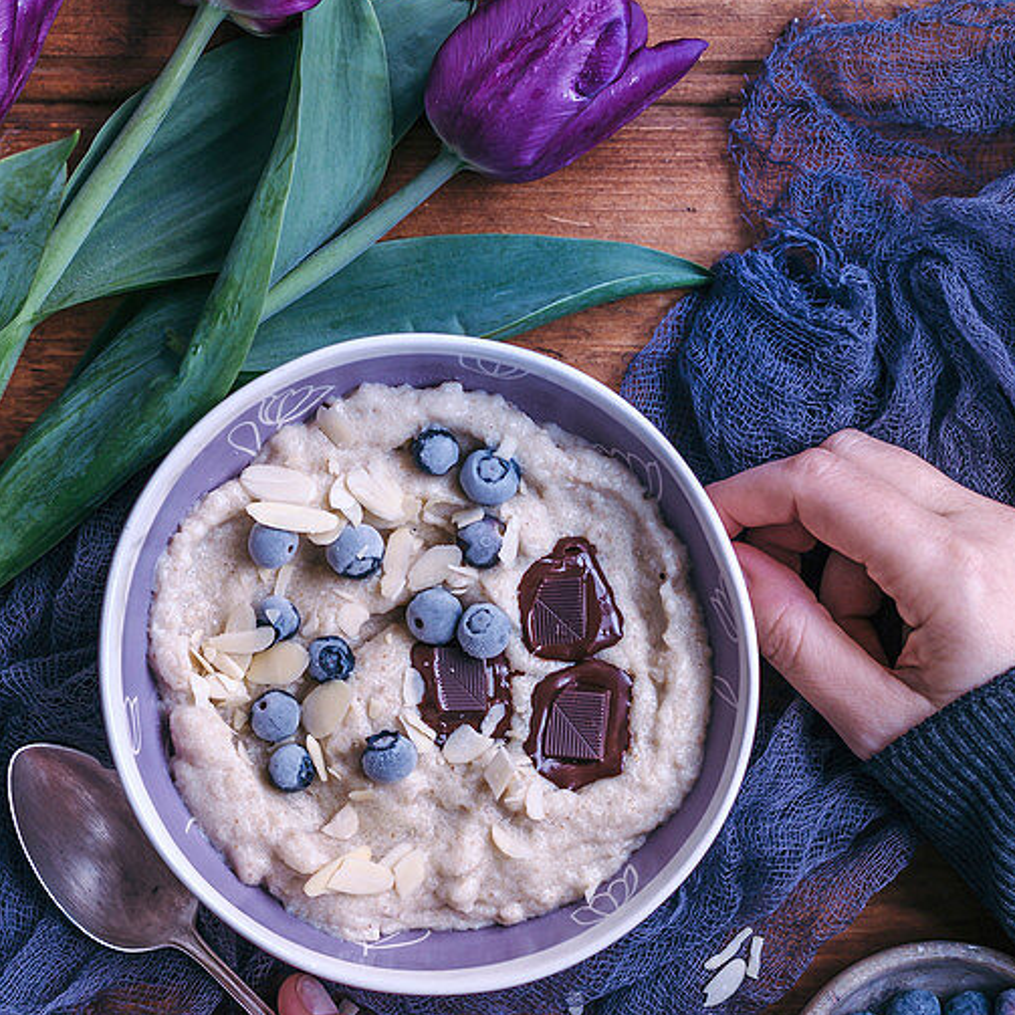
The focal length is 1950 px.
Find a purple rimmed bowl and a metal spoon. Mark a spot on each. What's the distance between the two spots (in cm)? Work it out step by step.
Purple rimmed bowl: pixel (450, 945), depth ≈ 43.7 cm
Metal spoon: pixel (122, 882), depth ≈ 45.0 cm
Gap in the image plane ≈ 7.7 cm
Depth gap = 45.0 − 43.7 = 1.3 cm
Total distance = √(gap in the image plane² + depth gap²) = √(7.7² + 1.3²) = 7.8 cm
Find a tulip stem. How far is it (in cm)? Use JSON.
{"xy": [9, 352], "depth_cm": 43.1}
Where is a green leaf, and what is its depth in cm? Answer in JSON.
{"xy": [216, 325], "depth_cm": 42.3}
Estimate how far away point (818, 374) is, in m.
0.465
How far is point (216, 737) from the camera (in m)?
0.426
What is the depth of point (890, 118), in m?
0.472
